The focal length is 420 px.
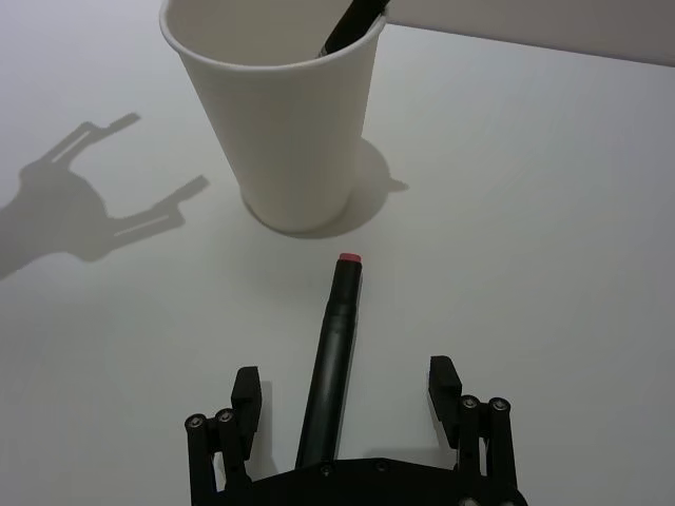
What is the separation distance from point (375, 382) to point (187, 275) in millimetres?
116

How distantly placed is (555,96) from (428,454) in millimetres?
270

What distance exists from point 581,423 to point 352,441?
0.343ft

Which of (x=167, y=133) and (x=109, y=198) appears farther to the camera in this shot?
(x=167, y=133)

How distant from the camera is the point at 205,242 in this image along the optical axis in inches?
9.42

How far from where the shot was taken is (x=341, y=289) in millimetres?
205

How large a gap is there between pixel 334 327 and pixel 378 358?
29mm

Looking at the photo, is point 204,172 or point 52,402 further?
point 204,172

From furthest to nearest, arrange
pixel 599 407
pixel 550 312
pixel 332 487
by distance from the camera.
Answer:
pixel 550 312 → pixel 599 407 → pixel 332 487

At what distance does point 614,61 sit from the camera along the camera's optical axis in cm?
32.3

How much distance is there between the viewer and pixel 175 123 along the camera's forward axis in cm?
29.3

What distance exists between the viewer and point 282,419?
0.19 m

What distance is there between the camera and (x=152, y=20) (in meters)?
0.36

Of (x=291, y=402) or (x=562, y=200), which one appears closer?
(x=291, y=402)

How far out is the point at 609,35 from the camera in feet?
1.04

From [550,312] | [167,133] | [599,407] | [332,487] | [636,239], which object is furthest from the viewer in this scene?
[167,133]

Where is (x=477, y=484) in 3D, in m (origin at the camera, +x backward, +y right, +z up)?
(-0.103, 0.035, -0.058)

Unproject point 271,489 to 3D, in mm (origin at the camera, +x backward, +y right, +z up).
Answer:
(-111, -17, -63)

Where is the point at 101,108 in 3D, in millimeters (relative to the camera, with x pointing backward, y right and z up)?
(-303, -172, 107)

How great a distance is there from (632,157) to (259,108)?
0.26 meters

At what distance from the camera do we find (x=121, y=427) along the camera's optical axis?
186mm

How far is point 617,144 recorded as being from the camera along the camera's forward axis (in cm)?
28.1

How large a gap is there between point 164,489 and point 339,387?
0.278ft
